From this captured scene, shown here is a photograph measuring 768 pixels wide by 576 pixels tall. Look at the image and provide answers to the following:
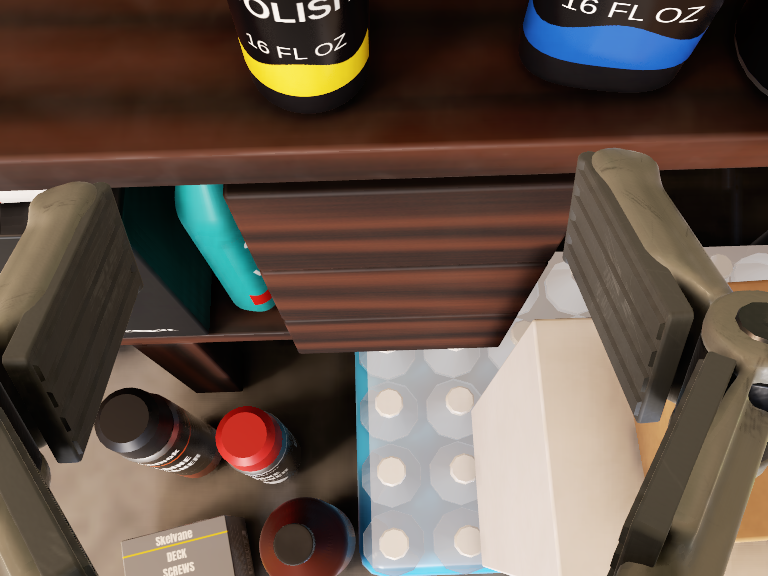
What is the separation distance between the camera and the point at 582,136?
29.1 cm

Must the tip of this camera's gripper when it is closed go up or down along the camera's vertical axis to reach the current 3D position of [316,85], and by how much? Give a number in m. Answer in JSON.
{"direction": "up", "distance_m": 0.066}

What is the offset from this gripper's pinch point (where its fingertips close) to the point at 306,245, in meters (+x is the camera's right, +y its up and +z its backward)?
(-0.037, 0.014, -0.273)

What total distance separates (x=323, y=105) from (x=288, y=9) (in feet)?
0.188

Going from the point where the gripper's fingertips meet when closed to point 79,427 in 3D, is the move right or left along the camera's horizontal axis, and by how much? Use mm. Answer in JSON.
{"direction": "left", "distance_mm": 41}

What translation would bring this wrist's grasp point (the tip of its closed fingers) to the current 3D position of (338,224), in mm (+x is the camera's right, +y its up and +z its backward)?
(-18, 23, -247)

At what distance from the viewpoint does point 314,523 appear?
652mm

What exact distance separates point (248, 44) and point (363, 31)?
0.042 meters

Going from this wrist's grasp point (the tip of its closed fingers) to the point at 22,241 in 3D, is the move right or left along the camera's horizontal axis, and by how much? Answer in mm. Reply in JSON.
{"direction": "left", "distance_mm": 53}

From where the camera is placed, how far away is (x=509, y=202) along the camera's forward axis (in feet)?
1.194

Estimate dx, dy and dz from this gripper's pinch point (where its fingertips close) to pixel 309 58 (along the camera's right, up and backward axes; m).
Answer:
(-0.020, 0.071, -0.121)

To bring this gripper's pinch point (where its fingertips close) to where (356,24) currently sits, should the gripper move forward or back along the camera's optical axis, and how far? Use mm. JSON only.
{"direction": "forward", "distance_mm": 120}

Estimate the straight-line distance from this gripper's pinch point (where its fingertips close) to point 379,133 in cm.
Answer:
16.4

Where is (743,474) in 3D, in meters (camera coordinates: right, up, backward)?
(0.043, -0.023, -0.088)

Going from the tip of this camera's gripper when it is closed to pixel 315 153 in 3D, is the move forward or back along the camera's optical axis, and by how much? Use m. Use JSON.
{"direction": "forward", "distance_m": 0.155}

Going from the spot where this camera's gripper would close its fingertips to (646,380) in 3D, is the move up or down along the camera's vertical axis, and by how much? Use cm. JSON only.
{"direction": "down", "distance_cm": 2.4}

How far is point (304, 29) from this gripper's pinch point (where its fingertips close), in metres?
0.132

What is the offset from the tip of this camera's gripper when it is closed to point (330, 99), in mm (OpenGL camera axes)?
(-15, 64, -149)

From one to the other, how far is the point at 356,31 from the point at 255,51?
37 mm

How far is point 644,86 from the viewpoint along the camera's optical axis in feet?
0.949
